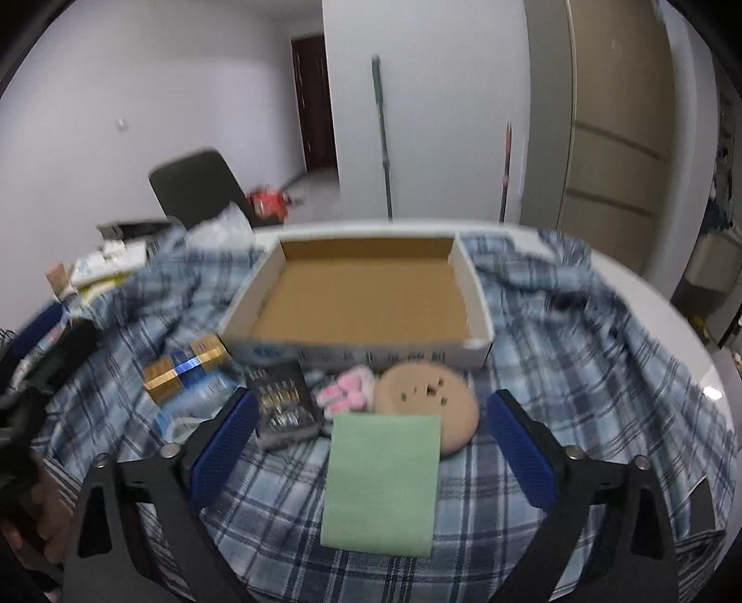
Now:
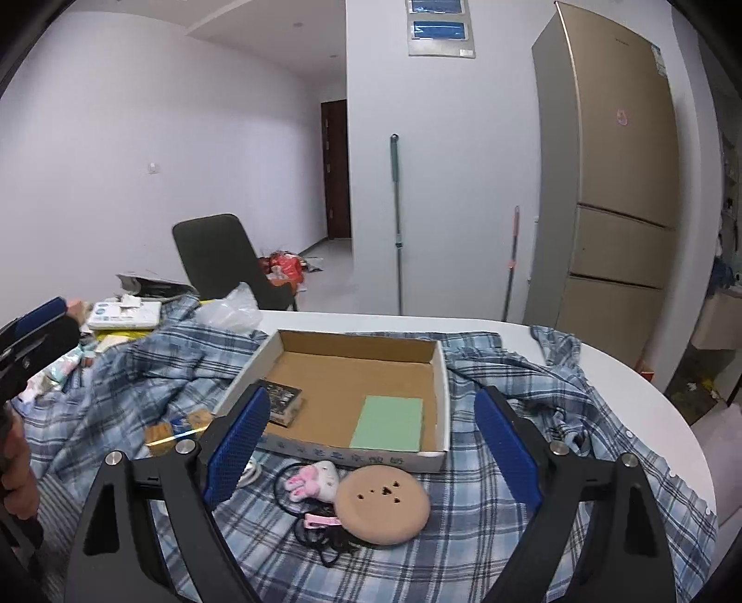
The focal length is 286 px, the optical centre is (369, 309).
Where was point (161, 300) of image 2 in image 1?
[146, 239]
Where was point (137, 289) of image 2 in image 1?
[119, 236]
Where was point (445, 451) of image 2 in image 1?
[489, 341]
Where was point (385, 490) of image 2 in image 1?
[429, 391]
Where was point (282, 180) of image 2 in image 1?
[256, 118]
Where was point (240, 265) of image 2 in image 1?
[225, 194]
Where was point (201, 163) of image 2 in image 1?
[171, 112]
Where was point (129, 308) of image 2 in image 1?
[113, 255]
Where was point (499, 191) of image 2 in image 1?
[488, 111]
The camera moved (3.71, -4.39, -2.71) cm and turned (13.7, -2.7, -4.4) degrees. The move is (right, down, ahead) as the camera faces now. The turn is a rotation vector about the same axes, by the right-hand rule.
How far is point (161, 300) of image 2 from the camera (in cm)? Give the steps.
Match in image 1: (146, 239)
Lens distortion: too large to triangulate
Estimated depth ≈ 51.6 cm
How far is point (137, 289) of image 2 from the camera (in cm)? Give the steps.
Match in image 1: (119, 236)
Lens distortion: too large to triangulate
Estimated depth ≈ 51.7 cm
